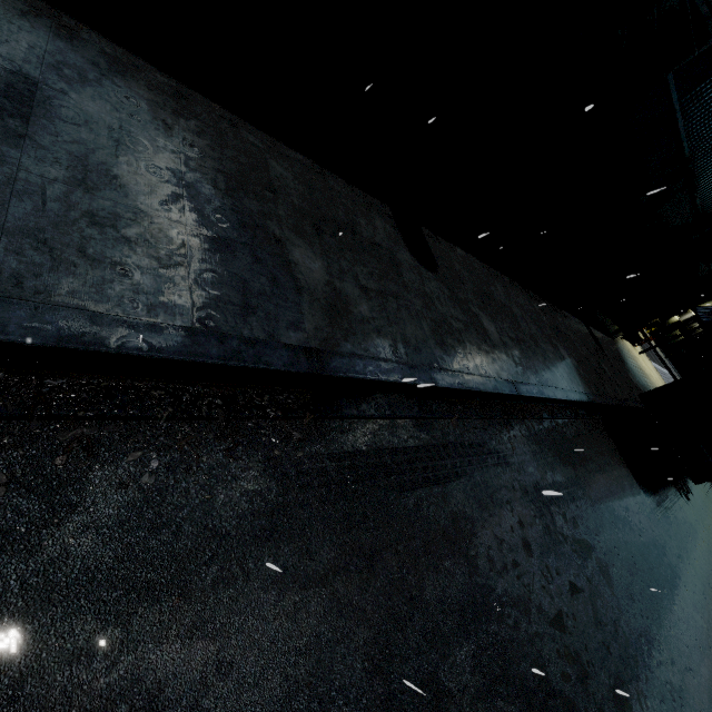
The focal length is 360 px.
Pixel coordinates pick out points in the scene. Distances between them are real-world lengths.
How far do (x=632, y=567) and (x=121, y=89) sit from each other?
1149 centimetres

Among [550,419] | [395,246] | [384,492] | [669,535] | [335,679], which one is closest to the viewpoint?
[335,679]

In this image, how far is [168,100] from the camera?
4500 millimetres

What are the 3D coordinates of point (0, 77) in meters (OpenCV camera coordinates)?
(-3.09, -2.43, 3.10)

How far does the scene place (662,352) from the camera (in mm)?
48344

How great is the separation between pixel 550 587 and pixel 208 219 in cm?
658

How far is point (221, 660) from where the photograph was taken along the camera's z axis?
2.32 metres

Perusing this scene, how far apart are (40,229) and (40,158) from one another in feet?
2.62

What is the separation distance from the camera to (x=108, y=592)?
2135 millimetres

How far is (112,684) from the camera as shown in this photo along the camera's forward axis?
1.97m

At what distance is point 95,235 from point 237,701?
140 inches

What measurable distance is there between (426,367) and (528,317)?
23.0 ft

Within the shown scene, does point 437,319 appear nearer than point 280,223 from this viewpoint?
No

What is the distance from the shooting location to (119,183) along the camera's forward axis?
336 centimetres

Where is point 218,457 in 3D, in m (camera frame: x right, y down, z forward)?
(-1.14, 0.84, 2.96)

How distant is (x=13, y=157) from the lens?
2818mm

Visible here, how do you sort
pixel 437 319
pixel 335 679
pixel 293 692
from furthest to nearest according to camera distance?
pixel 437 319
pixel 335 679
pixel 293 692

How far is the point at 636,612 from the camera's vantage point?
6391mm

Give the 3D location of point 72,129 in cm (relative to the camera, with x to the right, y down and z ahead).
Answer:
(-264, -211, 332)

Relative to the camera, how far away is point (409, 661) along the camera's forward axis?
3152 millimetres

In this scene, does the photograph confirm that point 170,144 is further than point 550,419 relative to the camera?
No

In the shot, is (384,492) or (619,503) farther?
(619,503)

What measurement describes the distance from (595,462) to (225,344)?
31.7ft
